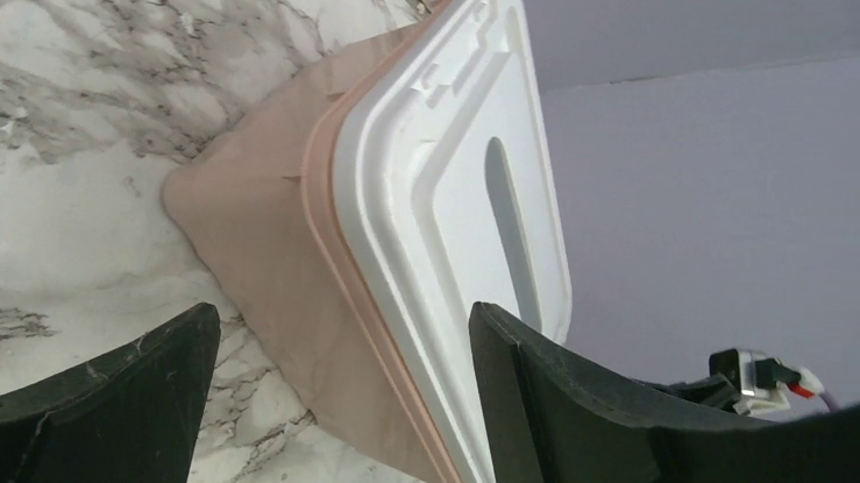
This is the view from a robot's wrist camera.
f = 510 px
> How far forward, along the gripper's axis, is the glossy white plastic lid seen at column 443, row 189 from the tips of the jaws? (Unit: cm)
Approx. 8.3 cm.
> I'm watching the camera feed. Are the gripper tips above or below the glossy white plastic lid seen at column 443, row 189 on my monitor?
Below.
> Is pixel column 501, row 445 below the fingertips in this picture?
Yes.
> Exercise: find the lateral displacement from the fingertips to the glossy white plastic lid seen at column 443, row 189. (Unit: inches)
1.6 in right.
